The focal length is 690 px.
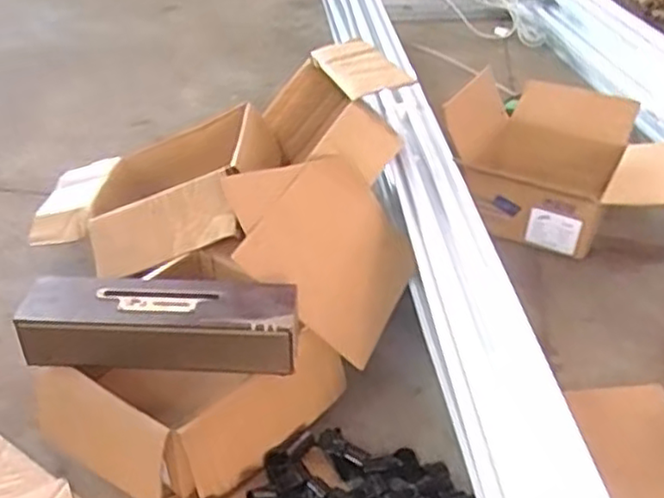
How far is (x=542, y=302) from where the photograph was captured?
52.46 inches

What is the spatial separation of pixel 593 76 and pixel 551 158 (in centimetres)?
108.2

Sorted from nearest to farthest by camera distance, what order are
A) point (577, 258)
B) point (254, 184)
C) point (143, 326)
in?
point (143, 326) < point (254, 184) < point (577, 258)

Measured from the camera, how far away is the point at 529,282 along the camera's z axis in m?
1.379

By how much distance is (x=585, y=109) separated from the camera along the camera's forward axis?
171.8 cm

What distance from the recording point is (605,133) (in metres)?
1.657

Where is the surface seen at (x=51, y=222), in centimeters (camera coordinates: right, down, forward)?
(-59.1, -5.5, 142.8)

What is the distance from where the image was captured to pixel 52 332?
946 millimetres

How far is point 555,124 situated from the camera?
170.9cm

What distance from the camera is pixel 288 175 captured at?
3.957ft

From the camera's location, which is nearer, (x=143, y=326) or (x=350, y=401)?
(x=143, y=326)

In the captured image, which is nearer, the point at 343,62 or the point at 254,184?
the point at 254,184

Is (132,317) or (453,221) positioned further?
(453,221)

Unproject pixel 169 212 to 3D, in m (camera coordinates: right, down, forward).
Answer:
(-0.294, -0.066, 1.235)

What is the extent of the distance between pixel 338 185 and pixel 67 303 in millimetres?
506

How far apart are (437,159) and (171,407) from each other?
751 mm

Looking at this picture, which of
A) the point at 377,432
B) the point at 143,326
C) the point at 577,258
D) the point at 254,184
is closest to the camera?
the point at 143,326

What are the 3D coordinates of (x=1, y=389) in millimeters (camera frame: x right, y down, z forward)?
(-543, 230, 1112)

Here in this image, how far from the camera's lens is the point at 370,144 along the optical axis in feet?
4.584

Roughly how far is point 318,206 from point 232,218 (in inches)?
5.86

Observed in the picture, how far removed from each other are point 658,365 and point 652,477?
0.280m

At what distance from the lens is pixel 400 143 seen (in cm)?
138.0

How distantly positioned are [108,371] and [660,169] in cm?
113.6
